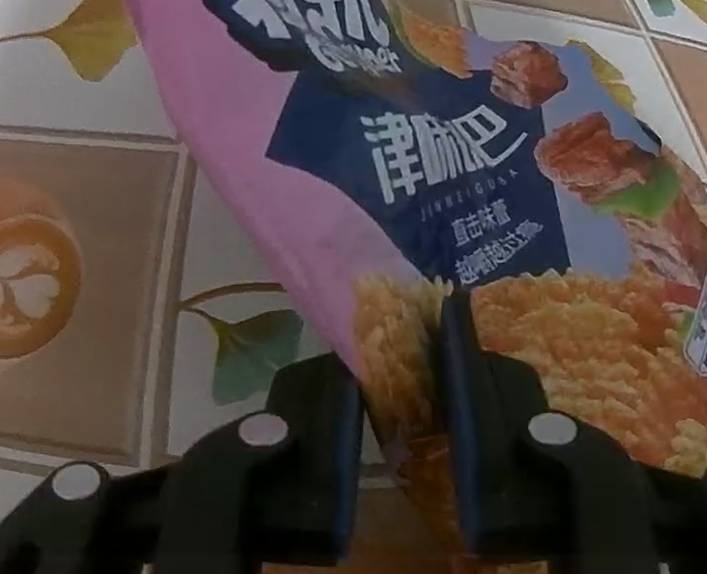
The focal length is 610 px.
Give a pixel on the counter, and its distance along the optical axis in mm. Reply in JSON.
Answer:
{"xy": [3, 61], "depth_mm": 184}

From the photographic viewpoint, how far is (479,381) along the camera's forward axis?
3.43 inches

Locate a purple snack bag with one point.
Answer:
[396,139]

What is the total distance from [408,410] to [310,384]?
1.8 centimetres

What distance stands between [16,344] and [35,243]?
31mm

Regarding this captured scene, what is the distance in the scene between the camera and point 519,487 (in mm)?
70

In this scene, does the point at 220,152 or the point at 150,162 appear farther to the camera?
the point at 150,162

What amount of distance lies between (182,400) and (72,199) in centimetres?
6.9

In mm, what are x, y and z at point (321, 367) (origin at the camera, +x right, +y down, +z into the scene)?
(-5, 13, 94)

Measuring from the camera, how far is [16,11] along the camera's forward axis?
0.644 feet

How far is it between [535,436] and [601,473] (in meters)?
0.010

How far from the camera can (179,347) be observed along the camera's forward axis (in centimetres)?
15.4

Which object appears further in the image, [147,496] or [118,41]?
[118,41]

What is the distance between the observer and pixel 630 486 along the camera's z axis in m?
0.065

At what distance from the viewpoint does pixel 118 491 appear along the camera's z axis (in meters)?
0.073

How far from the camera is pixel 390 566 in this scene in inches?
5.34

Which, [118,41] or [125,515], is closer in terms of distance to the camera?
[125,515]

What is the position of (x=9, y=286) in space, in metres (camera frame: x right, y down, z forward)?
(-0.096, 0.004, 0.150)

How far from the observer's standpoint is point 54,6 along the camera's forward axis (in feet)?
0.659
